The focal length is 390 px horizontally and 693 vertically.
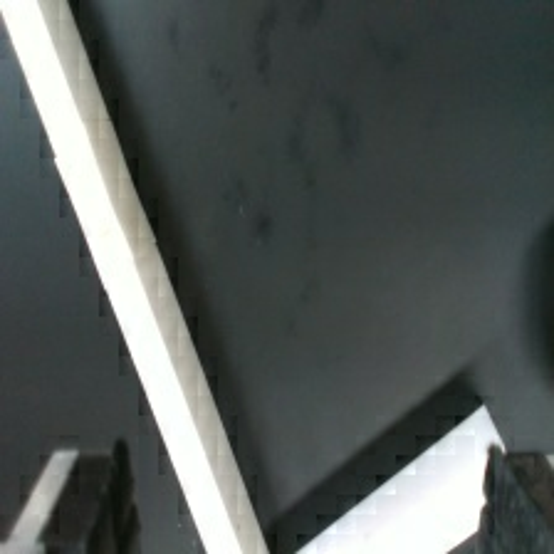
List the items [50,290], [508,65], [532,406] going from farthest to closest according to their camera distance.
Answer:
[50,290], [532,406], [508,65]

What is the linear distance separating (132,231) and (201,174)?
0.045 m

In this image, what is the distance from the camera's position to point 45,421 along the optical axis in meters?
0.284

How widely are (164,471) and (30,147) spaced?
5.93 inches

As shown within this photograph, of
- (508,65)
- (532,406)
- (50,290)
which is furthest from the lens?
(50,290)

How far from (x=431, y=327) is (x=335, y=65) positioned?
10.6 centimetres

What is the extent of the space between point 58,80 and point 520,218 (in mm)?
263

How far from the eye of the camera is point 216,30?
0.231m

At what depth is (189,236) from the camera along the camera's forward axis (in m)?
0.251

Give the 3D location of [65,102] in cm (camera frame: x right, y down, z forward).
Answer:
(-12.0, -5.3, 21.8)

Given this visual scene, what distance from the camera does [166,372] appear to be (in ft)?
0.758

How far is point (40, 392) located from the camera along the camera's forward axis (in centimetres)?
28.2

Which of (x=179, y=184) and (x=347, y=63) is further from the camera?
(x=179, y=184)

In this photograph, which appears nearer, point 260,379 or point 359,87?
point 359,87

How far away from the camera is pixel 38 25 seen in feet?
0.703

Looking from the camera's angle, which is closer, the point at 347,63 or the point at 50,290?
the point at 347,63

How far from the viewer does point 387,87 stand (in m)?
0.223

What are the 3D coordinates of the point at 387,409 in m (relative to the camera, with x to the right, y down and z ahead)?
(0.068, 0.049, 0.249)

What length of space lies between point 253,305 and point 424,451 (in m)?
0.121

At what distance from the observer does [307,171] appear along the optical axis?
235 millimetres

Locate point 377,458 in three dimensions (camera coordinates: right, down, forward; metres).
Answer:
(0.062, 0.068, 0.254)

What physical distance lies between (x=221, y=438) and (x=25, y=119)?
173mm

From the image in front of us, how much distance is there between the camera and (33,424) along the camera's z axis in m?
0.286
